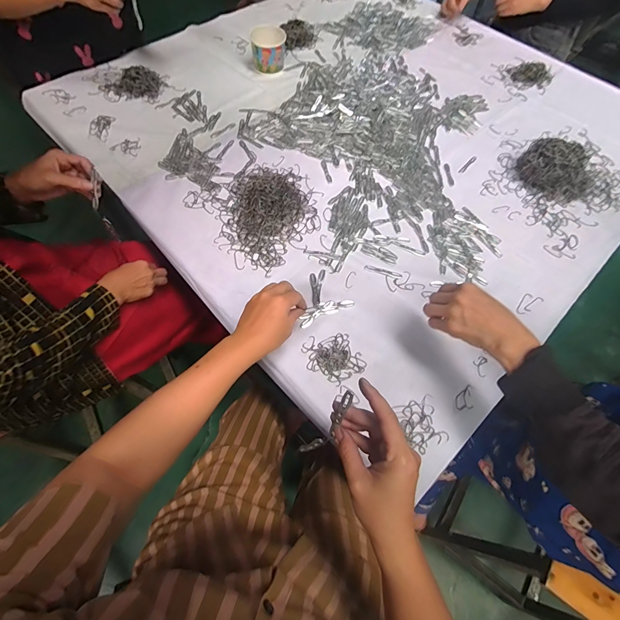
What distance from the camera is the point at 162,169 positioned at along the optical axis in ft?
2.349

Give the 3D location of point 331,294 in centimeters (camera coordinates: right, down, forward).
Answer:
(3.8, -2.7, 59.1)

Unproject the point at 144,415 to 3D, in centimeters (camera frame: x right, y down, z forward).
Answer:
(-18.3, 11.7, 37.1)

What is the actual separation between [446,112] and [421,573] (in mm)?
941

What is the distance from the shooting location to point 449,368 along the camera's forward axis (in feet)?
1.758

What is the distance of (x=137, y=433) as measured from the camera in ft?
1.179

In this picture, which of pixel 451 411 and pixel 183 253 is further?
pixel 183 253

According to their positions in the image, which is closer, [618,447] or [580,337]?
[618,447]

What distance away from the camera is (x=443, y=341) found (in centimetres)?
55.5

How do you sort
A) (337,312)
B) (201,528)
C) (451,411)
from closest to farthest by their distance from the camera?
1. (201,528)
2. (451,411)
3. (337,312)

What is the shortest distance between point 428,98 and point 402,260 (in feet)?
1.753

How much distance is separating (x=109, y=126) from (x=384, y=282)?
0.736 metres

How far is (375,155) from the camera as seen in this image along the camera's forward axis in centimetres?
75.1

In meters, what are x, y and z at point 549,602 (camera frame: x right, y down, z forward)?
(0.632, 0.772, 0.885)

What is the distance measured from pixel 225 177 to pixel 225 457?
55.0 centimetres

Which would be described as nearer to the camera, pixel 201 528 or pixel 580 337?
pixel 201 528

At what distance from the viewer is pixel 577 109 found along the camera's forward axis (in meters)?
0.868

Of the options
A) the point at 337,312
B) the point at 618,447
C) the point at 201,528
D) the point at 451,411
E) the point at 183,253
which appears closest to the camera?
the point at 618,447

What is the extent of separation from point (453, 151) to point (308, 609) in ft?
2.855

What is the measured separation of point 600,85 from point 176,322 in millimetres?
1290

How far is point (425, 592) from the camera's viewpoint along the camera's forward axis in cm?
29.1

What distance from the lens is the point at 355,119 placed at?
0.790m

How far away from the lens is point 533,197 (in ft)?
2.366
